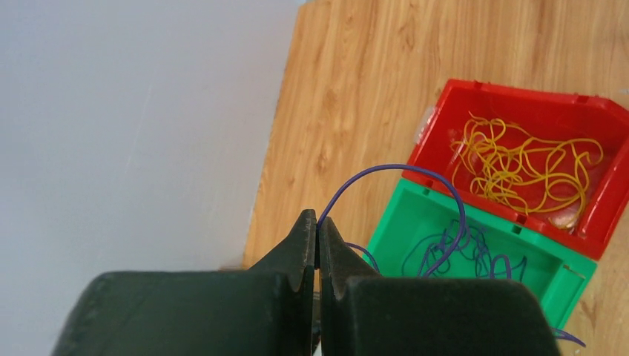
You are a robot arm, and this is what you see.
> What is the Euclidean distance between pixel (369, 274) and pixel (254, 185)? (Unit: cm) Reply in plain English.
The vector from pixel (369, 274) to pixel (254, 185) has a length of 56 centimetres.
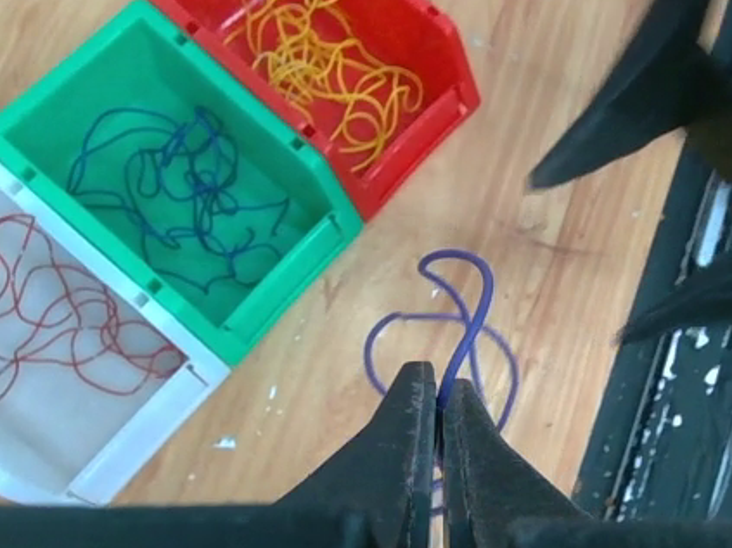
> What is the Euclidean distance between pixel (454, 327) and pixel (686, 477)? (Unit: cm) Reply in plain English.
The vector from pixel (454, 327) to pixel (686, 477) has a length of 20 centimetres.
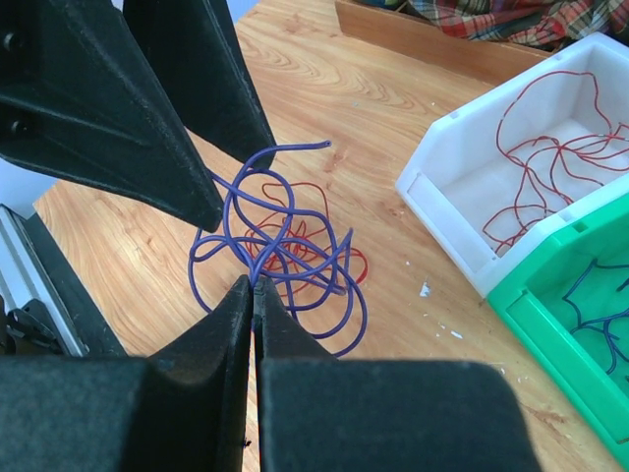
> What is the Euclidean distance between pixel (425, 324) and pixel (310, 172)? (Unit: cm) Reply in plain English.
The vector from pixel (425, 324) to pixel (310, 172) has a length of 20 centimetres.
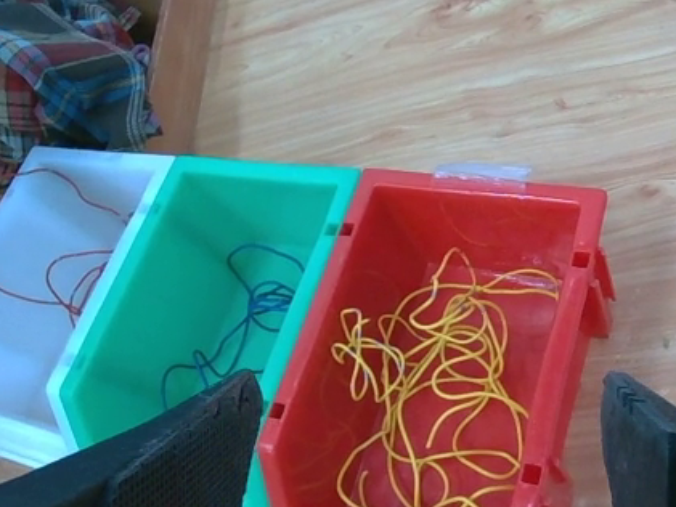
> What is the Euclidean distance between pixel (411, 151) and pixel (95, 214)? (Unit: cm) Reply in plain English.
The vector from pixel (411, 151) to pixel (95, 214) has a length of 22 centimetres.
